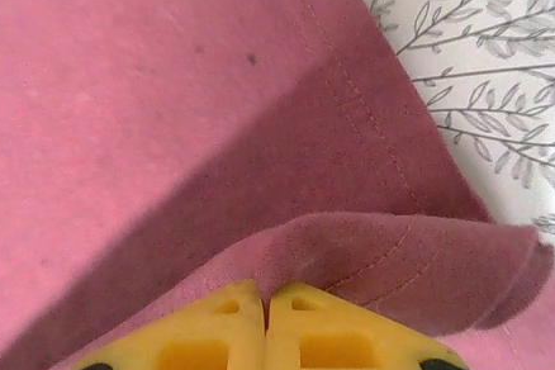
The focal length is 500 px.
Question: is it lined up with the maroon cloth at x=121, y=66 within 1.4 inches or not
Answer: Nope.

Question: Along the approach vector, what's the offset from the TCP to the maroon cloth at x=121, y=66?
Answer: Around 4 inches.

